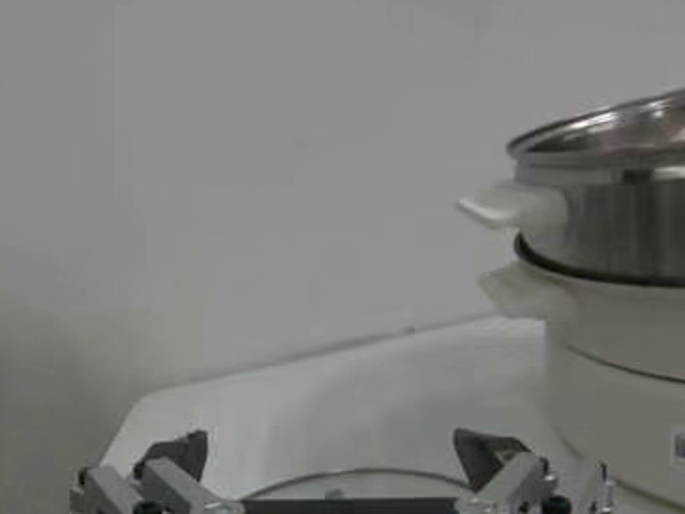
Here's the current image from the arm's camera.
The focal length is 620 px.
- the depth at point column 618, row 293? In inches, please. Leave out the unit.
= 13.6
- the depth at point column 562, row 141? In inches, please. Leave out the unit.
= 19.9
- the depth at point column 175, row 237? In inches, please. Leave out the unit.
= 27.8
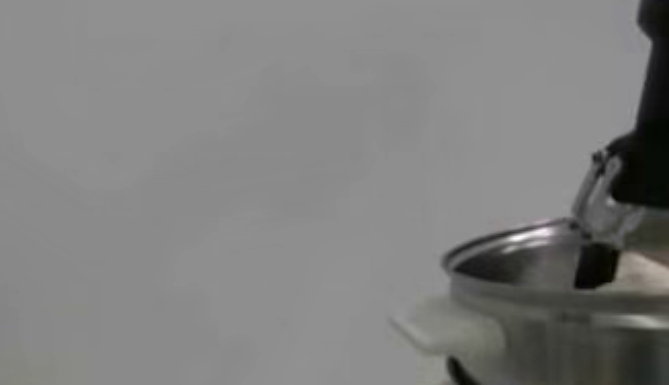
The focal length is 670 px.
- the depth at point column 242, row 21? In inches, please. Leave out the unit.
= 27.3
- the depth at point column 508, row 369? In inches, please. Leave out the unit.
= 15.0
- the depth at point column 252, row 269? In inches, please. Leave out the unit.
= 27.7
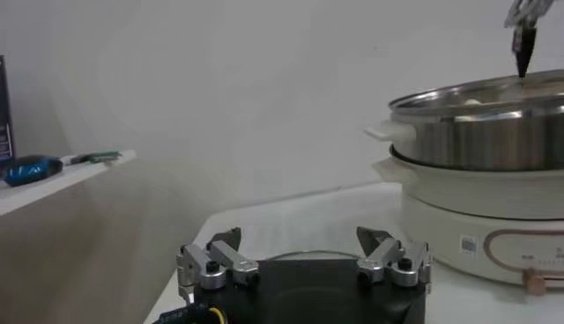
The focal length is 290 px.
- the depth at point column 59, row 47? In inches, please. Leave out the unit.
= 26.6
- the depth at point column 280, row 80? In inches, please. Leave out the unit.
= 26.9
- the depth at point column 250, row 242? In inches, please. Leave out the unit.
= 22.0
